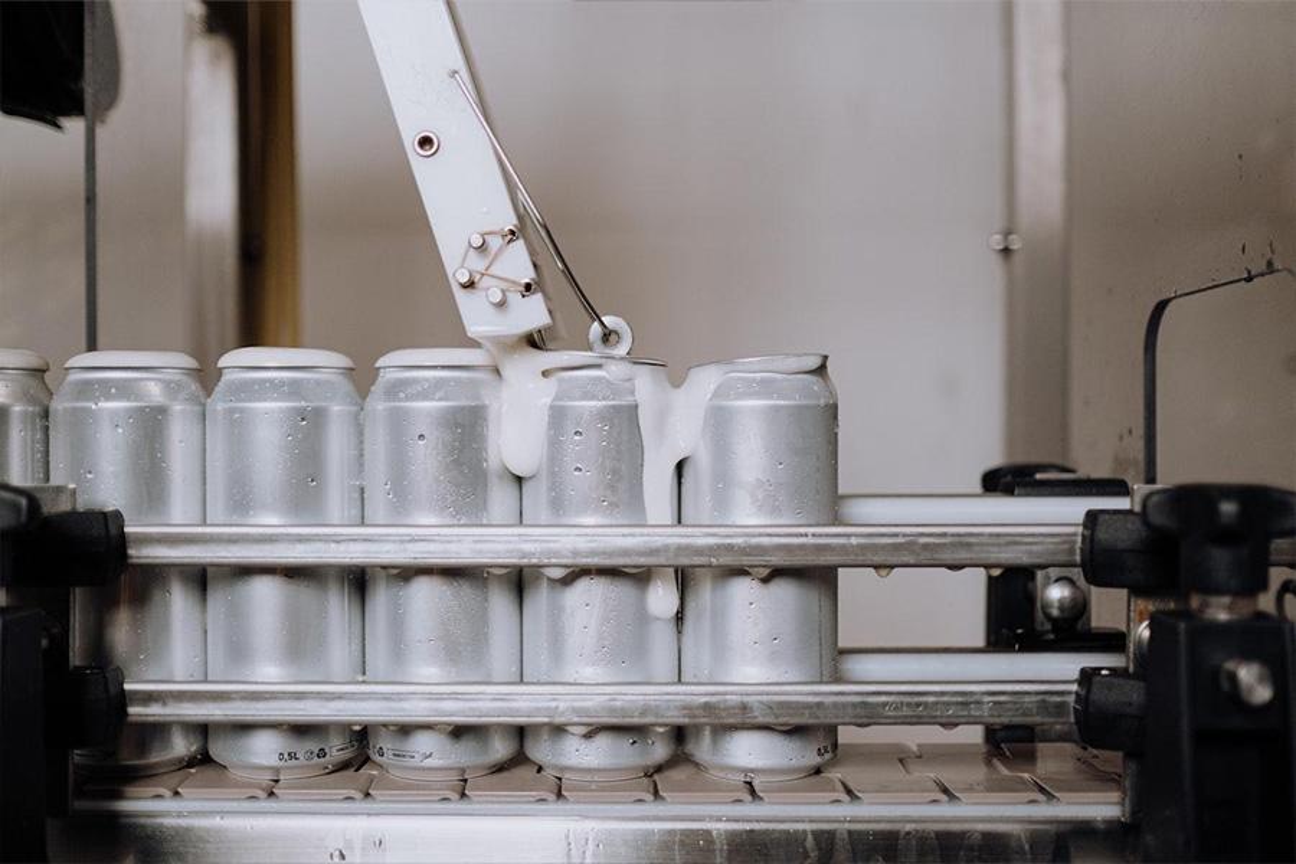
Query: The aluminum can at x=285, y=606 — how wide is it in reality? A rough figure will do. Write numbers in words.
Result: six centimetres
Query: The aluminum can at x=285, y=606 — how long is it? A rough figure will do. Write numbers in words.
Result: seventeen centimetres
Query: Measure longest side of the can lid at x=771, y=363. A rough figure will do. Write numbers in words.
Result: five centimetres
